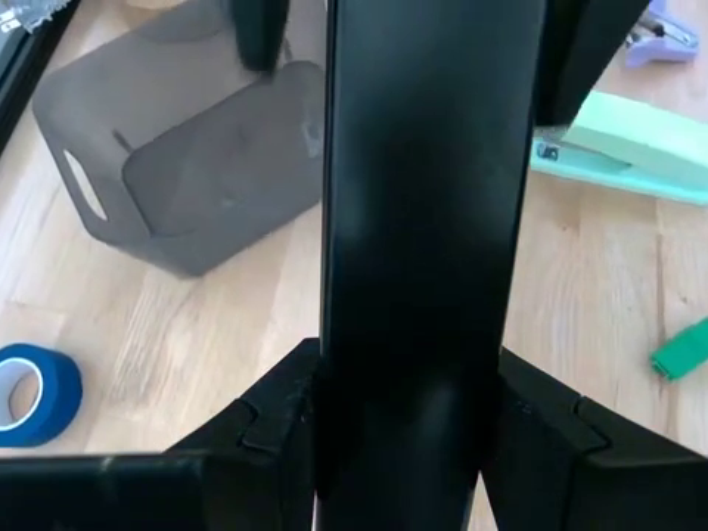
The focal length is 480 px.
Input: If you measured straight from the spot at pixel (30, 438) to the spot at pixel (620, 266) with a ruler, what would you get? In millimeters, please. Reply in plain English.
Output: Straight line: 370mm.
Input: closest to cam between the spot at pixel (642, 55) and the spot at pixel (463, 400)? Reply in plain English.
Output: The spot at pixel (463, 400) is nearer.
Input: Is the spot at pixel (229, 245) or is the spot at pixel (92, 43) the farther one from the camera? Reply in plain English.
Output: I'd go with the spot at pixel (92, 43).
Input: Give me the depth of the spot at pixel (620, 266). In millimeters, please. Reply in plain English.
Output: 298mm.
Input: How far is the spot at pixel (33, 145) from where the picture was taken? In millimeters, please. Reply in plain English.
Output: Somewhere near 375mm.
Input: From the viewpoint of this shot, is the spot at pixel (30, 438) under 400mm away?
Output: Yes
